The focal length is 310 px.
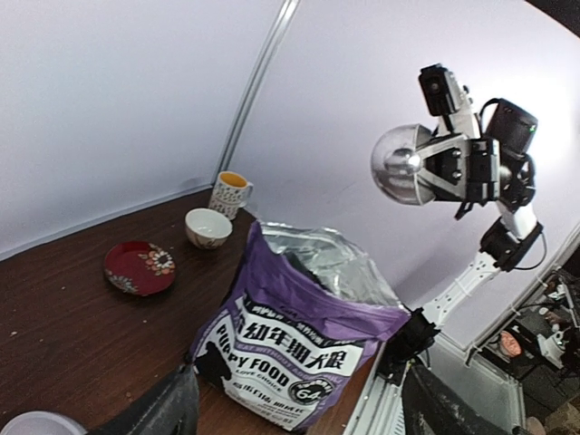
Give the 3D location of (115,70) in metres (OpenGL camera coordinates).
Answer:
(-0.369, 0.315, -0.485)

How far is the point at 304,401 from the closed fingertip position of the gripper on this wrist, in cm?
32.5

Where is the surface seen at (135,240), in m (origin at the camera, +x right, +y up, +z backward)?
(-0.384, -0.033, -0.650)

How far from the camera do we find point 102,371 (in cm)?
38.4

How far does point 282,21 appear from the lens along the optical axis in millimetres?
777

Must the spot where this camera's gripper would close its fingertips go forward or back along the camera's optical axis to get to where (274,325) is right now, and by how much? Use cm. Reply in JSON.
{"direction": "forward", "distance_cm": 24.4}

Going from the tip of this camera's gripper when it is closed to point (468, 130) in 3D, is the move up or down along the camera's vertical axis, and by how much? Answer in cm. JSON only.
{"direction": "up", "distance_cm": 15.4}

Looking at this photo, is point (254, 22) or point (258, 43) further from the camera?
point (258, 43)

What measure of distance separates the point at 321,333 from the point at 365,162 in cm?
60.1

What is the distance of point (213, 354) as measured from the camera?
0.39 m

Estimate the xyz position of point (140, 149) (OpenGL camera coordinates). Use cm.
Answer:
(-39.1, 18.9, -66.9)

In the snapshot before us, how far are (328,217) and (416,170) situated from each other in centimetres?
66.6

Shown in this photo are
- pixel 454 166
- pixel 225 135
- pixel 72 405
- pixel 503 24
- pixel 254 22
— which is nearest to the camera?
pixel 454 166

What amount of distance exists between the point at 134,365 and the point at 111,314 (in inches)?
4.46

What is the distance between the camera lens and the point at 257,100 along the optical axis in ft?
2.99

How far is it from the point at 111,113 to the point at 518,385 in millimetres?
1416

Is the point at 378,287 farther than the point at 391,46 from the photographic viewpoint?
No

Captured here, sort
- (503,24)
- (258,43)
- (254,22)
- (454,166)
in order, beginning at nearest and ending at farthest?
(454,166) < (503,24) < (254,22) < (258,43)

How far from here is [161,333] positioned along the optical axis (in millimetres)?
497

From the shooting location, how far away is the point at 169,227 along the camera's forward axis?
2.423 feet

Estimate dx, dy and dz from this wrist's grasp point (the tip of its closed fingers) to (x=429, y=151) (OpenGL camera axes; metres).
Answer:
(0.115, 0.120, -0.157)

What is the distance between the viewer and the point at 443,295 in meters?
0.61

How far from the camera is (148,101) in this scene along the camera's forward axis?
0.60 metres

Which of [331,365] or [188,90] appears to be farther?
[188,90]

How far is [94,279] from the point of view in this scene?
1.678 ft

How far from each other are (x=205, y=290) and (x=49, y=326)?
1.101 feet

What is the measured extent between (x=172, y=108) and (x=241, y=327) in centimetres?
59.8
